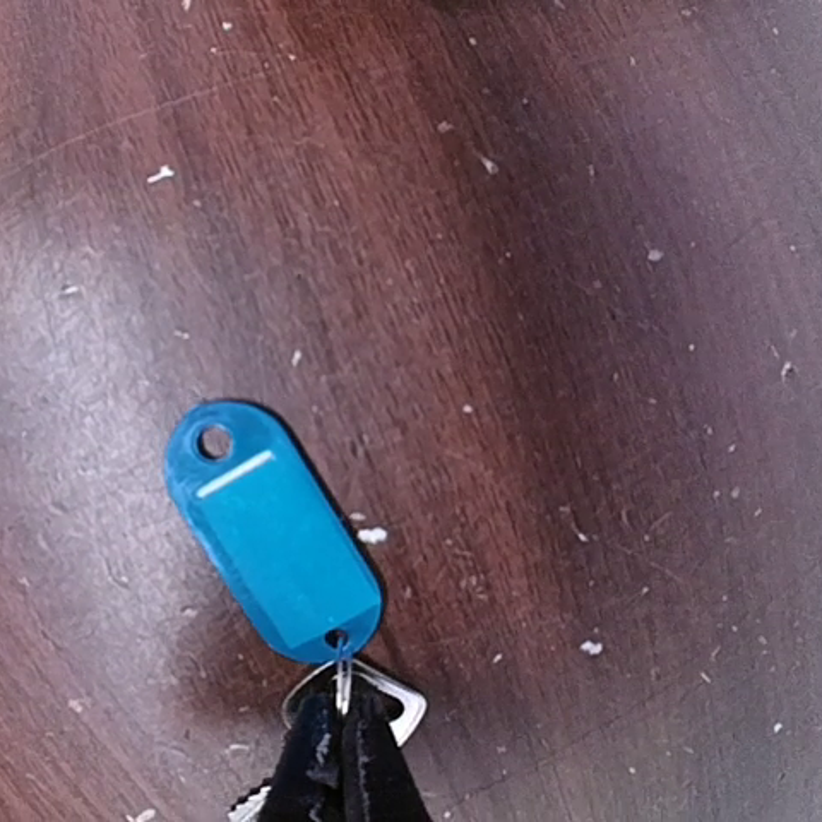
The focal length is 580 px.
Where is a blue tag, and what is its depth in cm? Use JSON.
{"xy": [247, 492], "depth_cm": 9.3}
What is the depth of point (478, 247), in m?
0.092
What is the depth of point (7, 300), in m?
0.091
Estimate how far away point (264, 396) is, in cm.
9.4
